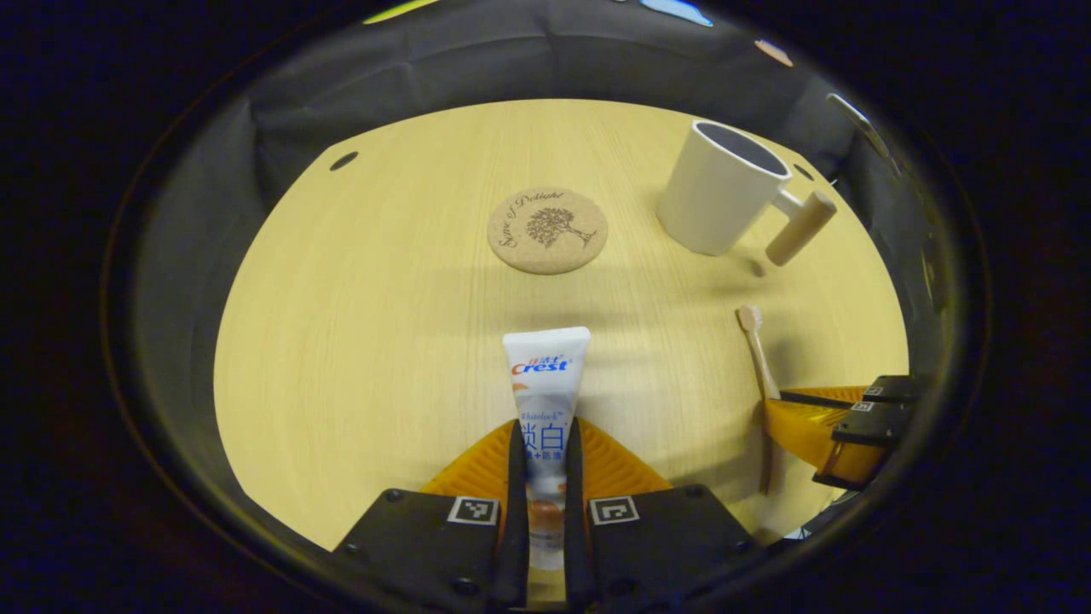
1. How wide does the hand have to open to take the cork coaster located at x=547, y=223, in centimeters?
9.2 cm.
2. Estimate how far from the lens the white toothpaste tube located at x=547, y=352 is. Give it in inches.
5.2 in.
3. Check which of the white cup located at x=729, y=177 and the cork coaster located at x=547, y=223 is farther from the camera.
The cork coaster.
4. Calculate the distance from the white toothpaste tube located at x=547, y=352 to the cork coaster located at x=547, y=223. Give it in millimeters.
122 mm.
